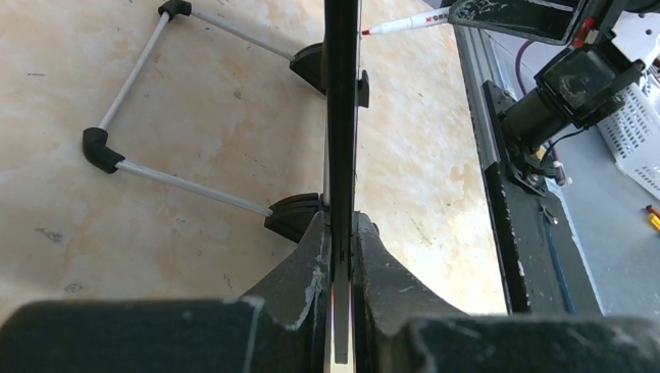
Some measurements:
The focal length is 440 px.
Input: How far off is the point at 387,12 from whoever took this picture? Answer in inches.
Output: 22.1 in.
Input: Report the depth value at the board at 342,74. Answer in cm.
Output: 8.3 cm.
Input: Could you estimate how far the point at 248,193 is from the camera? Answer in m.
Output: 0.269 m.
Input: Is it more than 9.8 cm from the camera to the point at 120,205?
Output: Yes.
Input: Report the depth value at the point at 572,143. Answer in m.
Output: 0.722 m.
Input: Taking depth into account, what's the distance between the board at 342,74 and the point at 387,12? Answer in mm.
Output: 525 mm.
